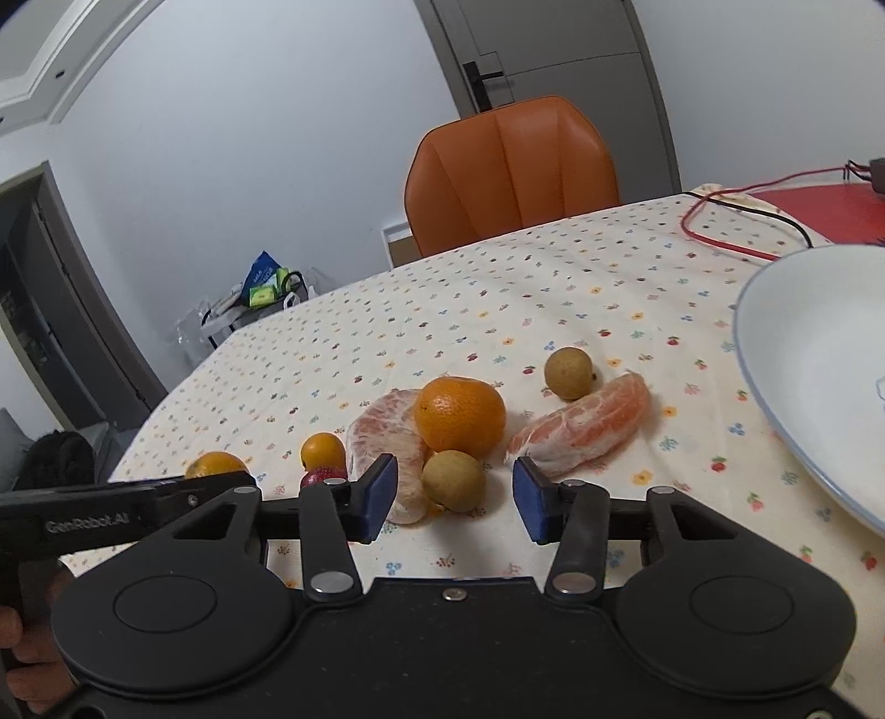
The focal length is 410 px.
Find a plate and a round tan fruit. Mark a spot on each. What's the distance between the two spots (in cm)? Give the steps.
Plate: pixel (809, 318), depth ≈ 15.8 cm
Round tan fruit: pixel (453, 480), depth ≈ 16.5 cm
Offset across the image ≈ 20.2 cm
Depth offset = 16.5 - 15.8 = 0.7 cm
Straight-line distance = √(offset across the image² + depth offset²) = √(20.2² + 0.7²) = 20.2 cm
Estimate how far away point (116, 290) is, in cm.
211.6
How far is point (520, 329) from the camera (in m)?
0.280
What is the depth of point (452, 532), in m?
0.165
